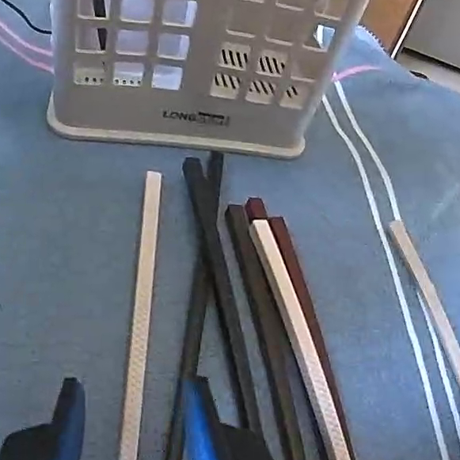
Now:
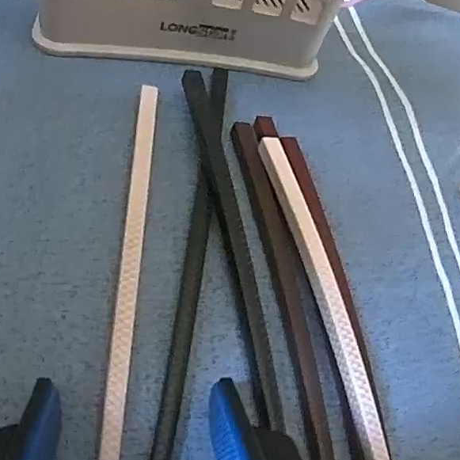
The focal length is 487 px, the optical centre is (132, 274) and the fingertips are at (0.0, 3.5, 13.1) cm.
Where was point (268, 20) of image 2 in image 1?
[259, 107]
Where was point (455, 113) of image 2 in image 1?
[431, 180]
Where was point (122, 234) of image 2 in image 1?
[132, 308]
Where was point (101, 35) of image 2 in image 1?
[111, 121]
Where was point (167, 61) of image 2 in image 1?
[169, 145]
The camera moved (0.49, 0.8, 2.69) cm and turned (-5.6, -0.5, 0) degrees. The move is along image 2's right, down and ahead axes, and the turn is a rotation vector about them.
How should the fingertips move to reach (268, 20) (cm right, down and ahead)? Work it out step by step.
In image 1: (259, 107)
Lens distortion: too large to triangulate
Depth ≈ 18.4 cm
Right of the camera ≈ 5.9 cm
Down from the camera ≈ -11.0 cm
Offset = (right, down, depth) − fingertips = (5.9, -11.0, 18.4) − (0.0, 3.5, 13.1) = (5.9, -14.5, 5.3) cm
Between the fingers? no
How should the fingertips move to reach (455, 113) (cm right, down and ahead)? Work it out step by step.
In image 1: (431, 180)
Lens distortion: too large to triangulate
Depth ≈ 20.5 cm
Right of the camera ≈ 17.1 cm
Down from the camera ≈ -8.5 cm
Offset = (right, down, depth) − fingertips = (17.1, -8.5, 20.5) − (0.0, 3.5, 13.1) = (17.1, -12.0, 7.4) cm
Between the fingers? no
